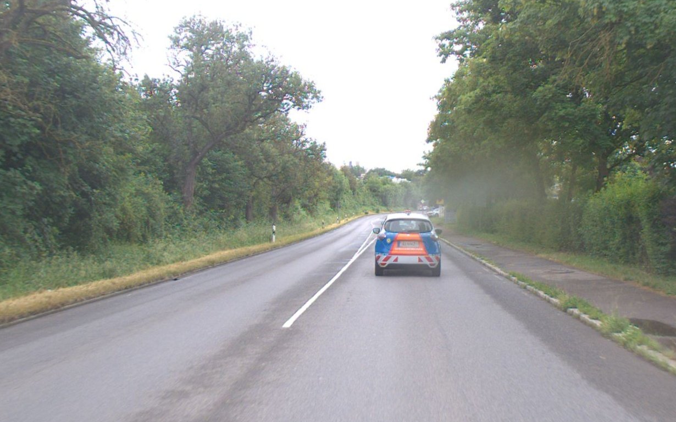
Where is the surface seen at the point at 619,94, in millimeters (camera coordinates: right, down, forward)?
(6219, -2464, 19194)

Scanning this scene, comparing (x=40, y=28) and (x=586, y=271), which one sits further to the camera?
(x=40, y=28)

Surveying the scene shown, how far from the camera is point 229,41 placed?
143ft

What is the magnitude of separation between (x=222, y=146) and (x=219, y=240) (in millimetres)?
4631

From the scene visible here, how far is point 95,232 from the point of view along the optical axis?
28723mm

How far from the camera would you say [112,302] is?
57.0 feet

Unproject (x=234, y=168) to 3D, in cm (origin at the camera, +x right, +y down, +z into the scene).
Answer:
(-567, -225, 4977)

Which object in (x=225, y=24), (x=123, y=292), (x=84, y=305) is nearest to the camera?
(x=84, y=305)

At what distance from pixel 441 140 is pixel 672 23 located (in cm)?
4574

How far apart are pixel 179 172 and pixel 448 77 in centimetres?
2512

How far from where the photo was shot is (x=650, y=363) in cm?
917

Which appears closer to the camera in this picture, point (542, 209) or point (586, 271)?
point (586, 271)

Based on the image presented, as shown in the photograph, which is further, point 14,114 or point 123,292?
point 14,114

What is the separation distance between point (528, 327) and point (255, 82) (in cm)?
2942

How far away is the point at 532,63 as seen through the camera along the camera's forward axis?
37933 mm

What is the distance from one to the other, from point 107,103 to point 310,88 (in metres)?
18.1

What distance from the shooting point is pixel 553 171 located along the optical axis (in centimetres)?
4295

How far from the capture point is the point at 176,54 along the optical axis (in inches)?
1777

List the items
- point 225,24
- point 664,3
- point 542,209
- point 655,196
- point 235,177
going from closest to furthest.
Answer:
point 664,3 < point 655,196 < point 542,209 < point 225,24 < point 235,177

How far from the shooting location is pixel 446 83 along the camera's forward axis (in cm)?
6154

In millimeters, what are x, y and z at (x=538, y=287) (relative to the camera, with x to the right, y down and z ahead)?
(4051, 1480, 17659)

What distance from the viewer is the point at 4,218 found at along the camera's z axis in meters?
23.3

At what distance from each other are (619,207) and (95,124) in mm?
14675
